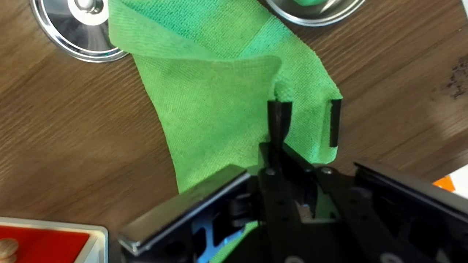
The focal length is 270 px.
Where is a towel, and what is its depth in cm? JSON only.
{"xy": [216, 52], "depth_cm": 24.6}
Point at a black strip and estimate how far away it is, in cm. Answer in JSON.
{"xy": [335, 101], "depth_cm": 26.3}
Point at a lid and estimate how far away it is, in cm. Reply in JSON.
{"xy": [72, 19], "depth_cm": 23.6}
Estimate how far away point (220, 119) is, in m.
0.265
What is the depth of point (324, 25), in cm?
23.1
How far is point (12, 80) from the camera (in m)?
0.253
